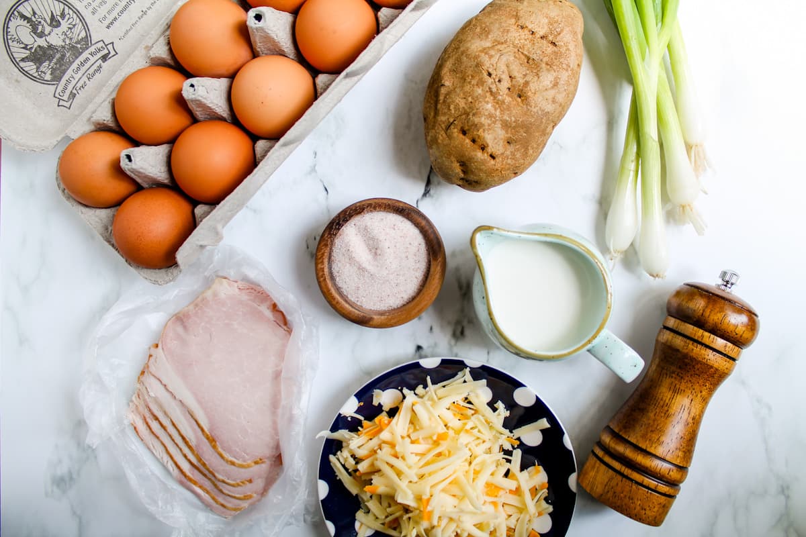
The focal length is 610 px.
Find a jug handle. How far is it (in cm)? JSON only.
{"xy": [616, 356], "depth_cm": 33.7}
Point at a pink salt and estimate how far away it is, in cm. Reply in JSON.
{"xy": [379, 260], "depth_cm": 34.7}
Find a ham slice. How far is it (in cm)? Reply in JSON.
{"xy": [216, 395], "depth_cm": 37.6}
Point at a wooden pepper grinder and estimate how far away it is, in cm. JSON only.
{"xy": [670, 401], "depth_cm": 33.8}
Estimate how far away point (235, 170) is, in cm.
33.2
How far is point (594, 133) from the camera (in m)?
0.380
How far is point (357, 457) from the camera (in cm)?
34.8
